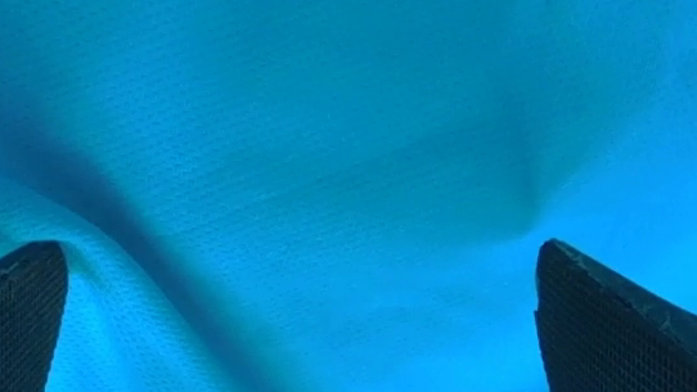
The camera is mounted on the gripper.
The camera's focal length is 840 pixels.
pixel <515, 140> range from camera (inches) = 5.7
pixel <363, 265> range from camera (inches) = 6.1
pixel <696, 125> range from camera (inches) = 5.9
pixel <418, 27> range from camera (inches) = 5.1
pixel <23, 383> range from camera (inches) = 4.9
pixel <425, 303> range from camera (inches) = 6.4
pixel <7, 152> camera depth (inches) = 5.1
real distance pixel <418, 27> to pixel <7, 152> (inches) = 2.7
